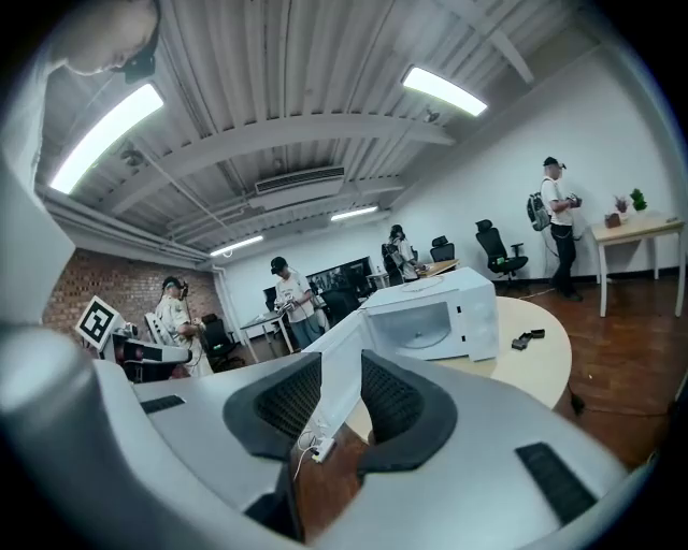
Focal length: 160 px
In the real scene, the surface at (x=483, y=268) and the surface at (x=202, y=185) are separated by 16.0 feet, point to point.
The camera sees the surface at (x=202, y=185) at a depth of 6.0 feet.
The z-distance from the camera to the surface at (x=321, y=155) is 7.1 feet.
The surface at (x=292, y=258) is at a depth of 14.1 feet.
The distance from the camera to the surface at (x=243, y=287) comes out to 13.3 feet.
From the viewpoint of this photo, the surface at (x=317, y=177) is 7.5 feet away.
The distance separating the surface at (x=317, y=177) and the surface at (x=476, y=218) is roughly 9.3 feet.
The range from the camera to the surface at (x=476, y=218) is 7.7 feet.
